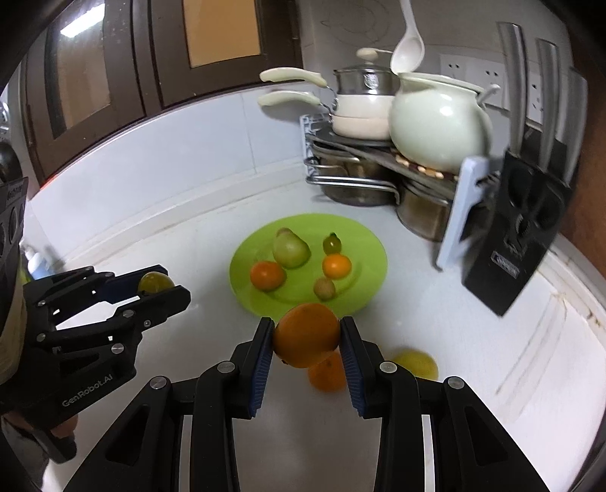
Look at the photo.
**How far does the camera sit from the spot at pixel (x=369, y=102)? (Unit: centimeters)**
Estimated at 32.1cm.

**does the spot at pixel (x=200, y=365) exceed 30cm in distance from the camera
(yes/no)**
no

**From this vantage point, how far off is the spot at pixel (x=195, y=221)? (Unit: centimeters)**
I'd estimate 47.5cm.

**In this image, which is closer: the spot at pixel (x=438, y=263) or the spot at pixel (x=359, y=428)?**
Pretty sure it's the spot at pixel (x=359, y=428).

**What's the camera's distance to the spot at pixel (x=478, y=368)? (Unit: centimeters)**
Depth: 18.8cm.

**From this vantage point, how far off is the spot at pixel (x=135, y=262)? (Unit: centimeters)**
38.9cm or so.

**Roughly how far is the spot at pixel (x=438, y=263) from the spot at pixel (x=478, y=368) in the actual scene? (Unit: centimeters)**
Roughly 15.1cm.

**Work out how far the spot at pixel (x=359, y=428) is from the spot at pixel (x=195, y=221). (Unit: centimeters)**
Around 48.9cm.

